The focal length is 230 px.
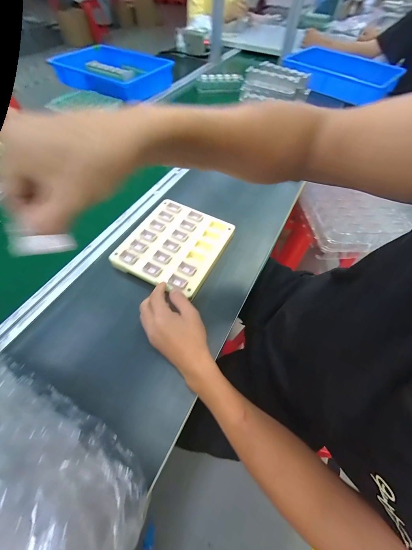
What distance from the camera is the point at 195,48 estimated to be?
1.16m

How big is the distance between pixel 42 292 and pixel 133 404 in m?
0.26

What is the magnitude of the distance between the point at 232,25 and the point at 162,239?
1896mm

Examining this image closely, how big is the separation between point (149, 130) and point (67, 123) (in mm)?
55

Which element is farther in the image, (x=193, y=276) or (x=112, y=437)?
(x=193, y=276)

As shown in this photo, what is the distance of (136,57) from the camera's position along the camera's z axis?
0.98 meters

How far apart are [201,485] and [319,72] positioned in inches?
66.22

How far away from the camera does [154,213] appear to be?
49.3cm

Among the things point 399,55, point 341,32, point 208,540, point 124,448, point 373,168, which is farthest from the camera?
point 341,32

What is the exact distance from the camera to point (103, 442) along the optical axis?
283 millimetres

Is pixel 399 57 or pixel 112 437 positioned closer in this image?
pixel 112 437

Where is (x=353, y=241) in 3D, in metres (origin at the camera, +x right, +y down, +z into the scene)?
(0.481, -0.110, 0.738)

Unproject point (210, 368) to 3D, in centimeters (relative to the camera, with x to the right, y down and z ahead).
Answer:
(0.7, 12.8, 31.0)

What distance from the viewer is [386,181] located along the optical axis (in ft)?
0.74

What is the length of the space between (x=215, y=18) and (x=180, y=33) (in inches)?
10.06

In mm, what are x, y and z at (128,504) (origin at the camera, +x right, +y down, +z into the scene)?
(-74, 220, 216)

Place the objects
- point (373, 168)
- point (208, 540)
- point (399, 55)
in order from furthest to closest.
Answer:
point (399, 55), point (208, 540), point (373, 168)

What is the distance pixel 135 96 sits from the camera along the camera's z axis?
2.808 ft

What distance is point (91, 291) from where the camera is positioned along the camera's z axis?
40.0cm

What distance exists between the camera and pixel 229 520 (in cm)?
83.4

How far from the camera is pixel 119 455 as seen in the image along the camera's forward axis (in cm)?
28.1

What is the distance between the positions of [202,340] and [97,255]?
29.2 centimetres
